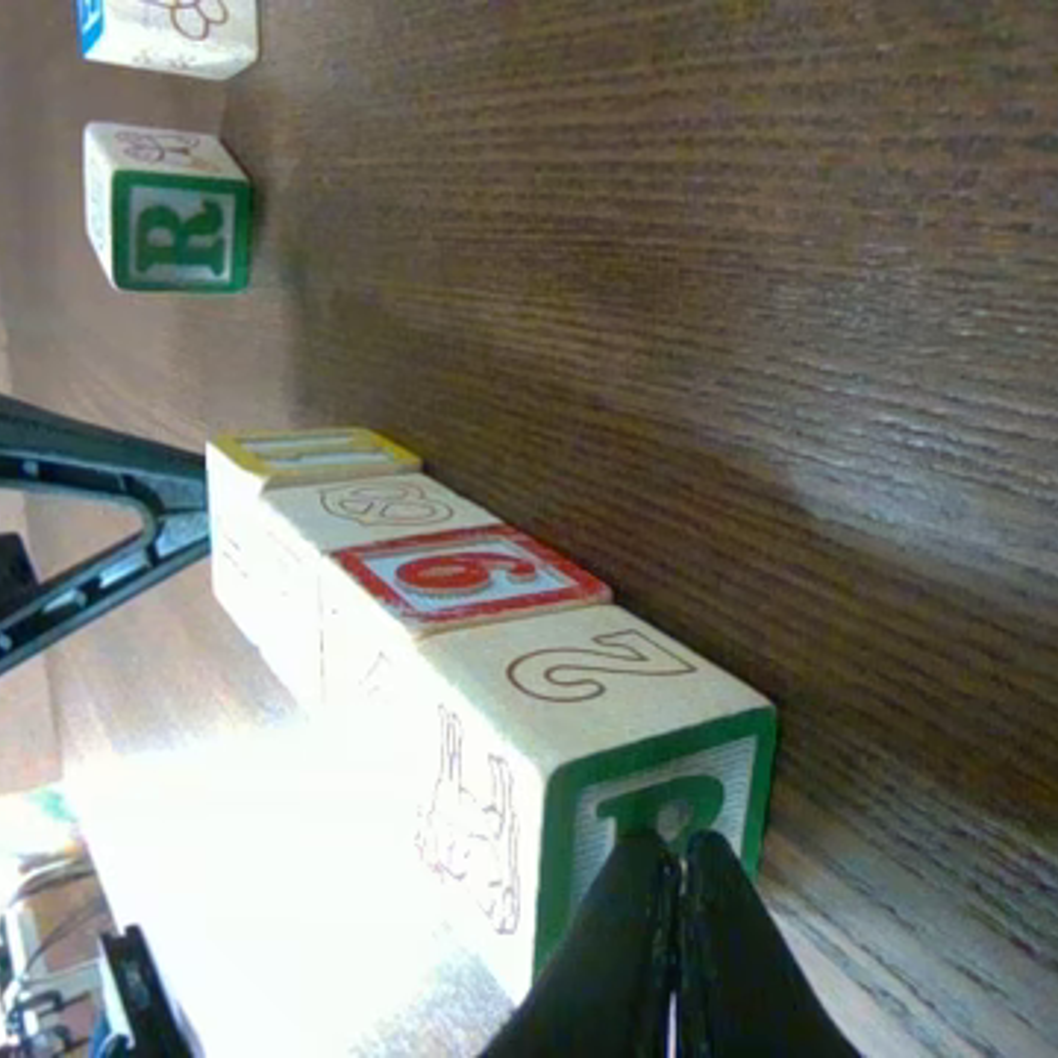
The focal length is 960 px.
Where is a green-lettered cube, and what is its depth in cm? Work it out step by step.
Position in the image: (168, 189)
Edge pixels: (168, 130), (168, 289)
Size in the image = 289 - 130 = 159 px
Actual size ≈ 3.9 cm
Depth = focal length * actual size / size in the image = 960 * 3.9 / 159 = 23.5 cm
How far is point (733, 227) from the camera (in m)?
0.104
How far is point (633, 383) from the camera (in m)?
0.121
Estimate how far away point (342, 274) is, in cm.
19.2
